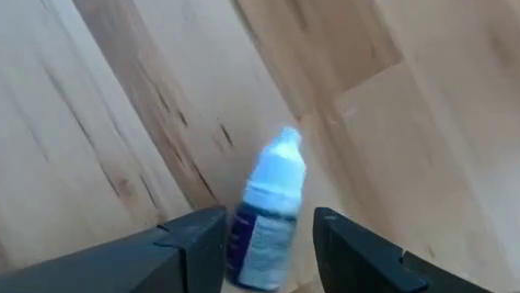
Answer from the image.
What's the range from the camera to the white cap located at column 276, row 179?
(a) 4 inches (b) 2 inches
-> (a)
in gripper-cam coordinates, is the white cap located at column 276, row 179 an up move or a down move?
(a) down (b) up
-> (b)
